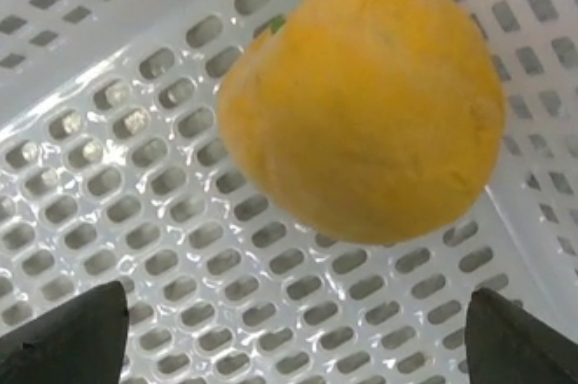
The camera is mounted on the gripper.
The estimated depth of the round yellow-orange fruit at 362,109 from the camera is 13.0 centimeters.
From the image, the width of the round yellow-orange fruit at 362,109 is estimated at 5.6 centimeters.
